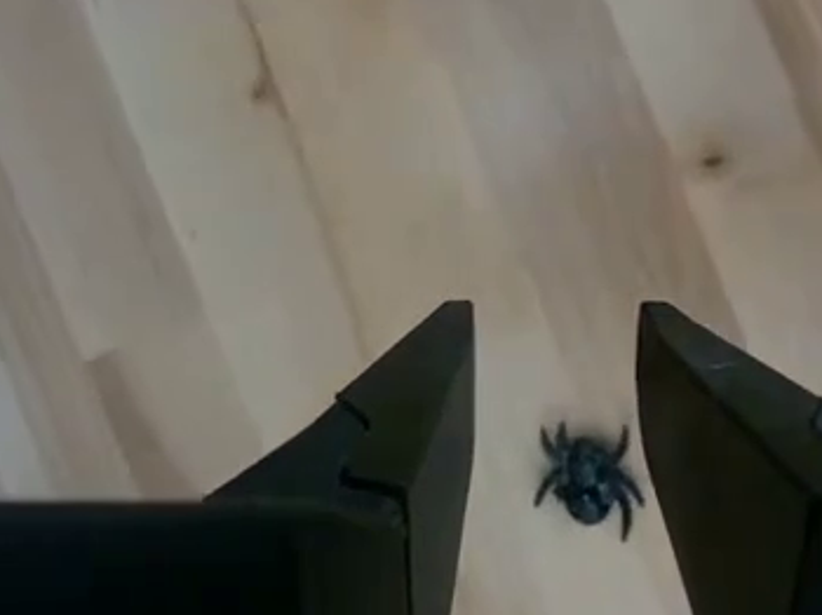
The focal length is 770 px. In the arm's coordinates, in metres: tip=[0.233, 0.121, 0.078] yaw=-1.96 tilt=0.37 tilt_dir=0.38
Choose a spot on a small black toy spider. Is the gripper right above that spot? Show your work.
Small black toy spider: pixel (588, 480)
Spot straight below the gripper: (629, 260)
Error right in the image ≈ -0.009 m
Error up in the image ≈ -0.058 m
Image right, in the arm's axes = (cos(yaw), sin(yaw)) = (cos(-1.96), sin(-1.96)) = (-0.379, -0.925)
Image up, in the arm's axes = (-sin(yaw), cos(yaw)) = (0.925, -0.379)
Move = error right × image right + error up × image up = -0.009 × (-0.379, -0.925) + (-0.058) × (0.925, -0.379) = (-0.050, 0.030) m
New position = tip + move = (0.233, 0.121) + (-0.050, 0.030) = (0.183, 0.151) m
Length of the move = √((-0.050)² + 0.030²) = 0.058 m
Lined up (within 0.02 m)? 0.058 ≥ 0.02, so no
